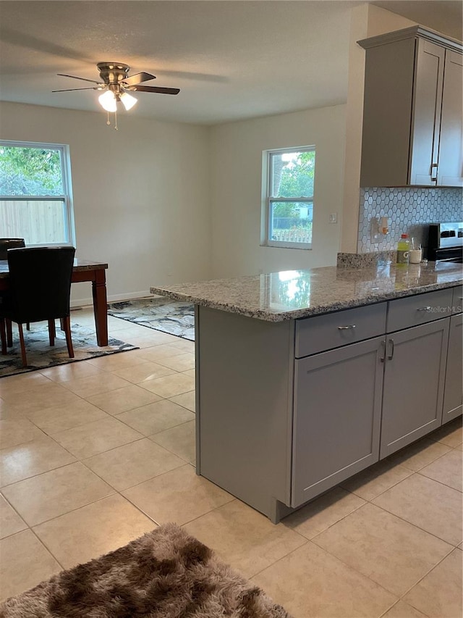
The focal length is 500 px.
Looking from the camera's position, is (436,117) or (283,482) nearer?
(283,482)

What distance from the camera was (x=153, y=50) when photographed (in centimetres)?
370

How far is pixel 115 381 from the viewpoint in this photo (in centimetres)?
377

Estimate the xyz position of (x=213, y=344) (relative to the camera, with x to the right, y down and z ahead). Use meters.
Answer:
(-0.08, 0.16, 2.23)

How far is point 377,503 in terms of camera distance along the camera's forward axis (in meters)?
2.22

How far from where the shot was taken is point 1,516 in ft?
6.99

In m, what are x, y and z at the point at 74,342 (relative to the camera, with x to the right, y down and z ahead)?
(-1.50, 0.32, 4.81)

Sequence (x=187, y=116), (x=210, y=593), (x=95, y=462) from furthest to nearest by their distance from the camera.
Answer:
(x=187, y=116), (x=95, y=462), (x=210, y=593)

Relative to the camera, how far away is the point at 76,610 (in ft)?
5.23

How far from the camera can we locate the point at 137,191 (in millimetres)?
6789

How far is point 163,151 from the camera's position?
694 cm

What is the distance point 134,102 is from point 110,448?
2.82 meters

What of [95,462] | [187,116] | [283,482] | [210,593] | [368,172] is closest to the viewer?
[210,593]

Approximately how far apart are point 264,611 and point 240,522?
1.62ft

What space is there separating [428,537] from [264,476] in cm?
69

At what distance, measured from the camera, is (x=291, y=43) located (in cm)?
353

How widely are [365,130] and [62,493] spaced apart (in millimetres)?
2626

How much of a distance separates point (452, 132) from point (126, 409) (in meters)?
2.71

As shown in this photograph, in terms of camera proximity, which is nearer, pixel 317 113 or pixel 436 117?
pixel 436 117

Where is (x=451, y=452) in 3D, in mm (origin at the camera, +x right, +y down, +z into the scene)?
(1180, 770, 2695)

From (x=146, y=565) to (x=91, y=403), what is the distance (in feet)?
5.55

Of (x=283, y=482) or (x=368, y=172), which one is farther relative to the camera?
(x=368, y=172)

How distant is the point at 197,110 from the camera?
607 centimetres
